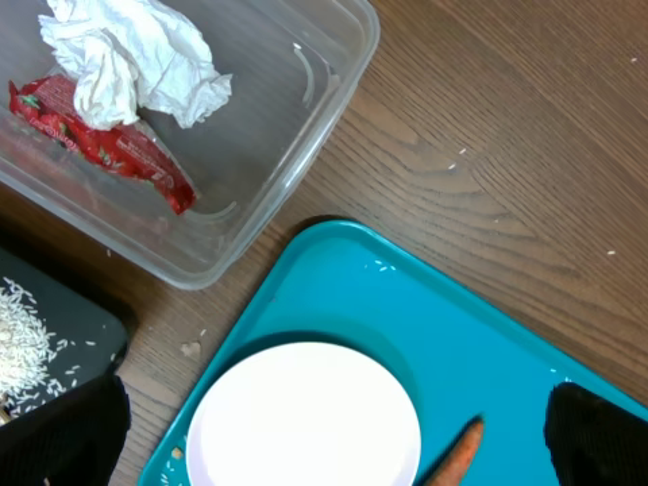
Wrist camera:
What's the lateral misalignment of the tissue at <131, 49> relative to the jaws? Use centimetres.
left 13.1
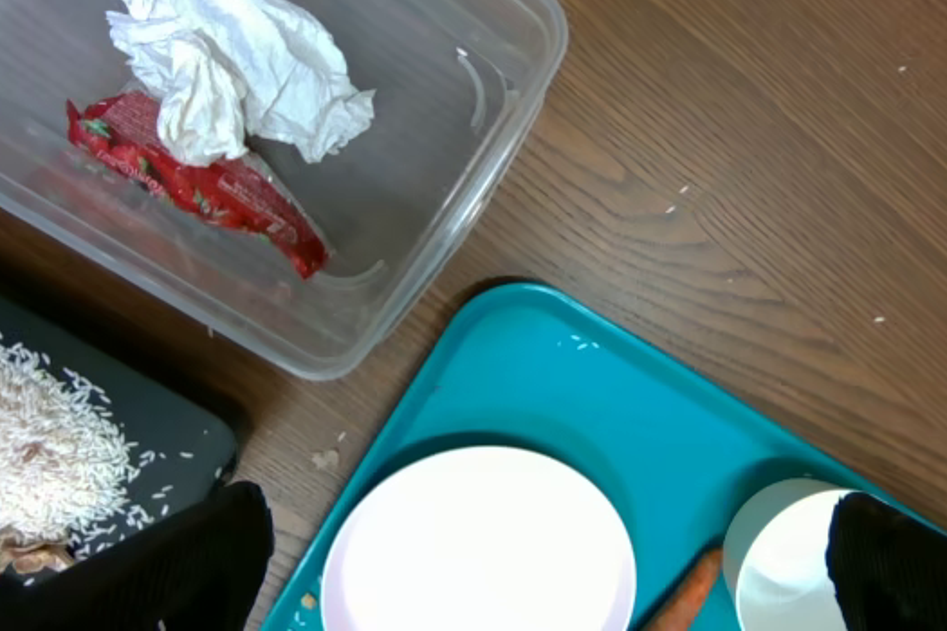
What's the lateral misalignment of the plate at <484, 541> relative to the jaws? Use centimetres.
left 4.2
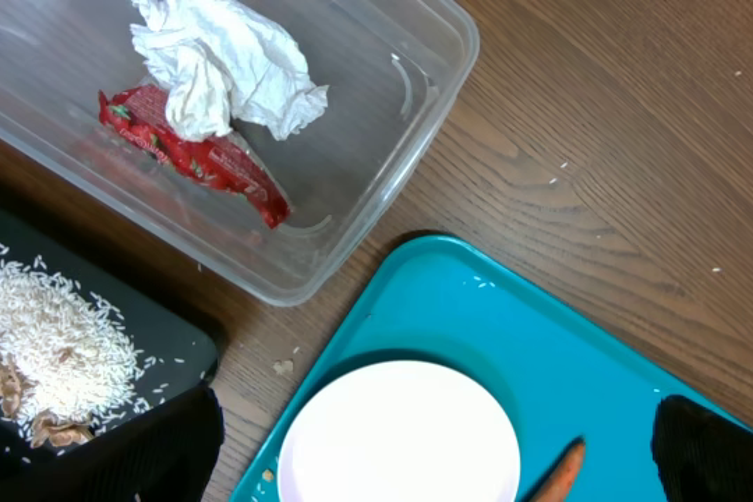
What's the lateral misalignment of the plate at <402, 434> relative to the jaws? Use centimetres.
left 2.9
